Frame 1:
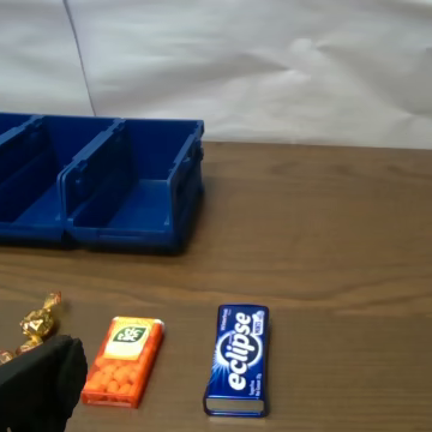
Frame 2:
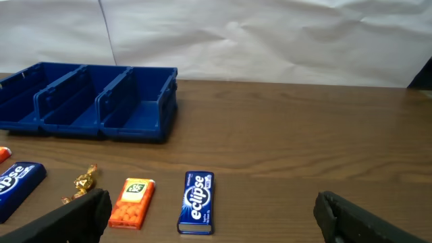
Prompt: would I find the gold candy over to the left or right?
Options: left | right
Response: left

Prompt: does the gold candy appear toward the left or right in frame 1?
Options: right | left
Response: left

